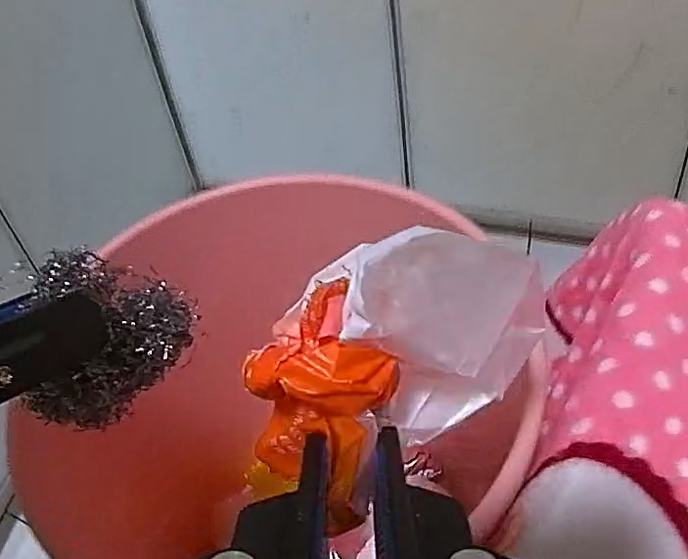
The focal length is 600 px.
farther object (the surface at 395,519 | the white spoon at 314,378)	not in view
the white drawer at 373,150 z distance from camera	not visible
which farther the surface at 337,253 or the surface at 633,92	the surface at 633,92
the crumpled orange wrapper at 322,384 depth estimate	11.4 centimeters
